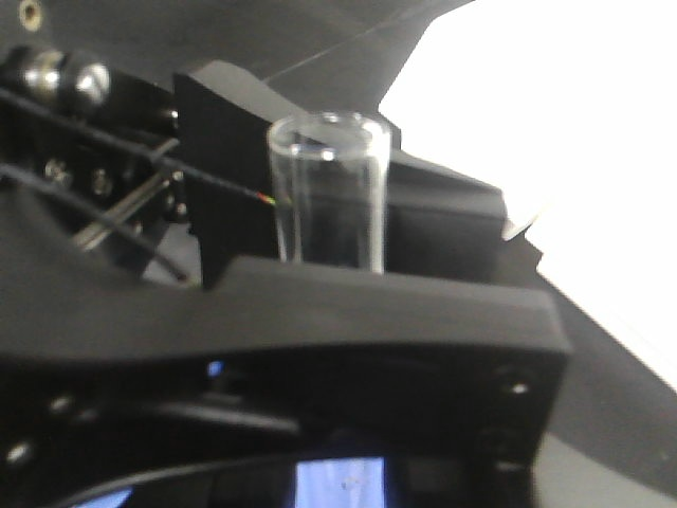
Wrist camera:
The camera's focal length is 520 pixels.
The distance from the surface at (384, 403) to the surface at (567, 457) is 32 millimeters.
The surface at (249, 465) lies at a distance from the surface at (502, 329) of about 37 millimeters.
The picture puts the surface at (502, 329) at a depth of 65 millimeters.
The camera's distance to the surface at (532, 436) comes out to 71 millimeters.
The z-distance from the camera to the surface at (567, 457) is 78 millimeters.
The camera's distance to the surface at (145, 342) comes out to 61 millimeters.
The camera sees the surface at (249, 465) at a depth of 69 millimeters.
